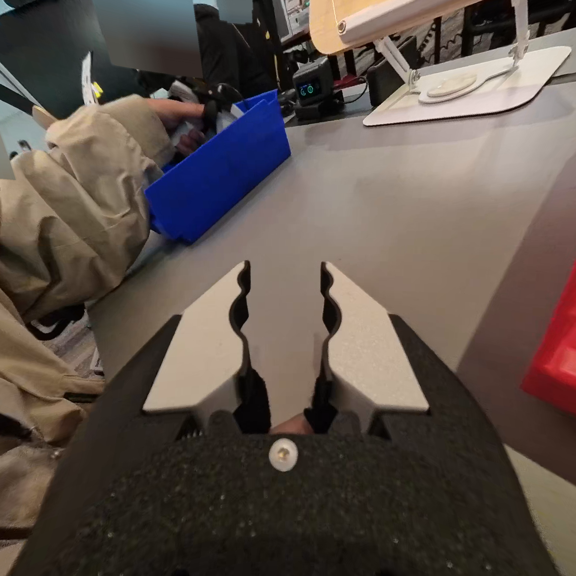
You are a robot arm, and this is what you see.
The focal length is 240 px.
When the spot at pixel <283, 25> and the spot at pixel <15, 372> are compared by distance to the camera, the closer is the spot at pixel <15, 372>.
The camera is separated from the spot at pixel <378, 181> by 30.3 centimetres.
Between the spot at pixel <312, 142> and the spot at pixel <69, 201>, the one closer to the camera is the spot at pixel <69, 201>.
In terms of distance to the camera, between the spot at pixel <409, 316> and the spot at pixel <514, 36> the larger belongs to the spot at pixel <514, 36>.
